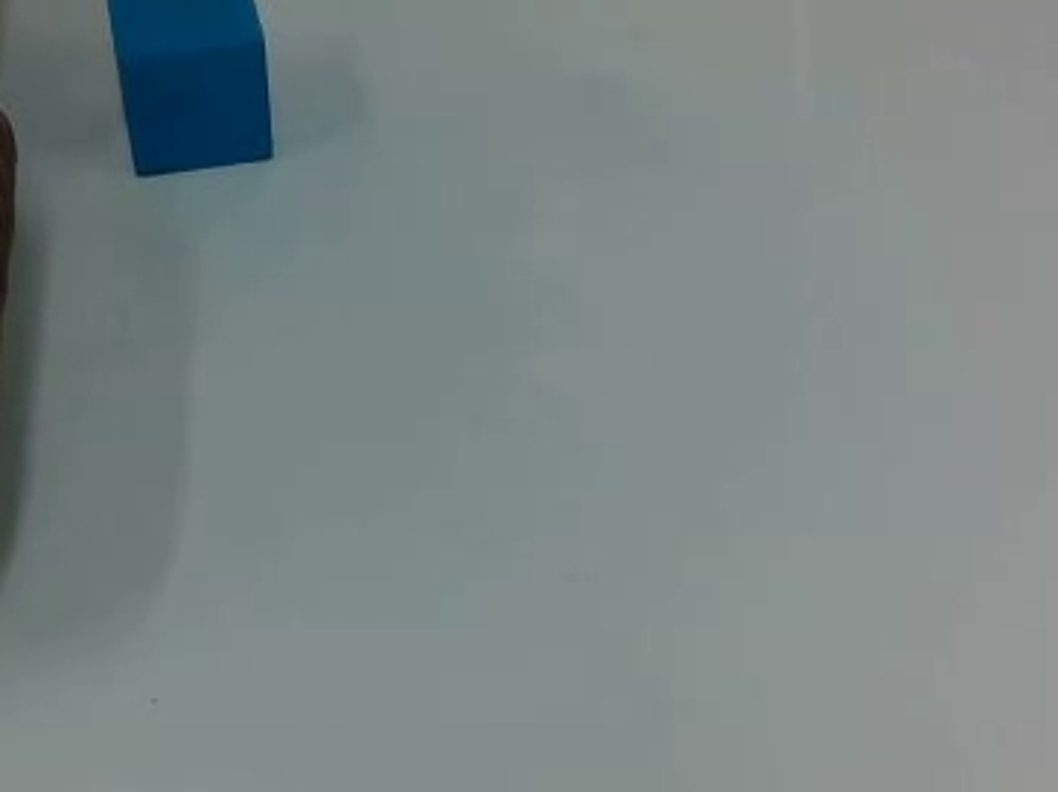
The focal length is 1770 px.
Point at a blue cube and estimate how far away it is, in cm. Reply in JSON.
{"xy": [187, 24], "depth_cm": 58.8}
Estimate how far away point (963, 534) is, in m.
0.50
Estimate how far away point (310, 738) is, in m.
0.46
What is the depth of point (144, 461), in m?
0.53
